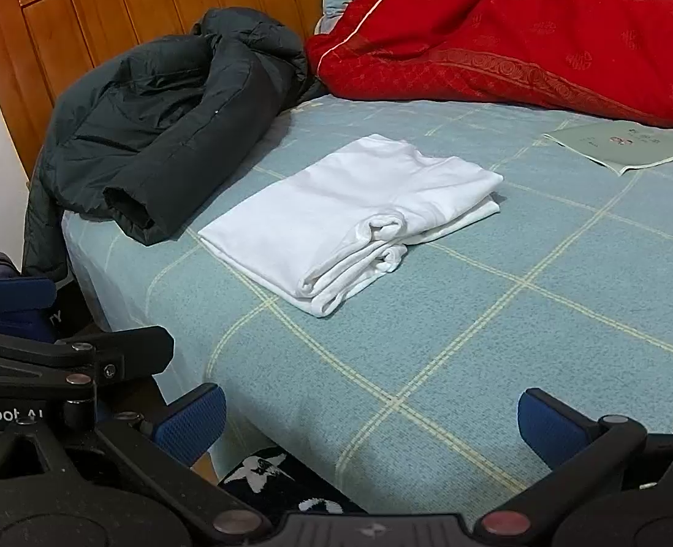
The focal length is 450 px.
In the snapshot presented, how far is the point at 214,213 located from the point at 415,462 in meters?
0.39

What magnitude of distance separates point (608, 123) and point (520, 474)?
637 mm

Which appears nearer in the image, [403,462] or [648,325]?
[403,462]

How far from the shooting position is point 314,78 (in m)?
1.00

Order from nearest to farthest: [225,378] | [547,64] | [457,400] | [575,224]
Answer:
1. [457,400]
2. [225,378]
3. [575,224]
4. [547,64]

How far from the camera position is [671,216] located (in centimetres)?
39.2

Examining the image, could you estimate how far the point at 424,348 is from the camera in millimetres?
309

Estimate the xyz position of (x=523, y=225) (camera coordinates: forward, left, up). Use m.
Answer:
(0.426, -0.185, 0.048)

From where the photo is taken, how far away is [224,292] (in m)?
0.40

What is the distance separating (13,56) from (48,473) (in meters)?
1.08

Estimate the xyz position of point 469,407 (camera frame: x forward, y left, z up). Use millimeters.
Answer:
(264, -80, -82)

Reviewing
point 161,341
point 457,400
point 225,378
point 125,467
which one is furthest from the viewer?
point 225,378

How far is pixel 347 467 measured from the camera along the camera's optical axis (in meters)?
0.27

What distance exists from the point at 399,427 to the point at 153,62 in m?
0.70

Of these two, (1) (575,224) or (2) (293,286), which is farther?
(1) (575,224)

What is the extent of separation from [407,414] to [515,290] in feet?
0.49

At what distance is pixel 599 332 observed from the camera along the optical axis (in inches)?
11.65

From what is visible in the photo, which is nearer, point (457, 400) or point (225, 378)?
point (457, 400)

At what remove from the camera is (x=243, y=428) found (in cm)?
36.0

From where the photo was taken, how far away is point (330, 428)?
0.28 m

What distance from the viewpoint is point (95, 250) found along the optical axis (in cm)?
55.8

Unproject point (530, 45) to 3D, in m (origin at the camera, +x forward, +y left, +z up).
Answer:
(0.693, -0.338, 0.412)

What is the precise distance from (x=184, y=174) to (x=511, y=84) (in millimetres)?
547
